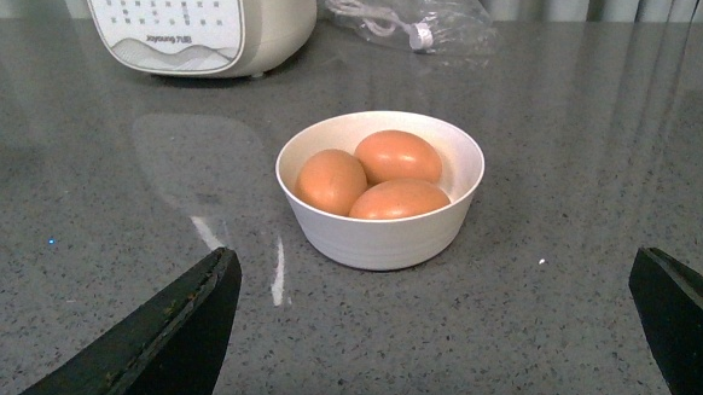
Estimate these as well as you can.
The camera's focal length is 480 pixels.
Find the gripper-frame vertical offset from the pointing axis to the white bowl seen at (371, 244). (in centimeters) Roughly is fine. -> 9 down
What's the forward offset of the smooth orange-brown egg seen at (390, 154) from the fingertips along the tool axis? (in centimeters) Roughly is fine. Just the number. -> 18
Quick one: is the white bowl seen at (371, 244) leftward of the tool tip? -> Yes
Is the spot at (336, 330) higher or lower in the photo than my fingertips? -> Lower
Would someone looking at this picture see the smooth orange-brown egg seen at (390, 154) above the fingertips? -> Yes
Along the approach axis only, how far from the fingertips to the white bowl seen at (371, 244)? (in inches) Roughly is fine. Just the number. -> 4
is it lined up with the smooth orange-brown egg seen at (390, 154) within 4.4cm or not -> No
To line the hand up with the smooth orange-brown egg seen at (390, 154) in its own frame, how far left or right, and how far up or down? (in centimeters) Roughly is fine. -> 1 left, then 8 down
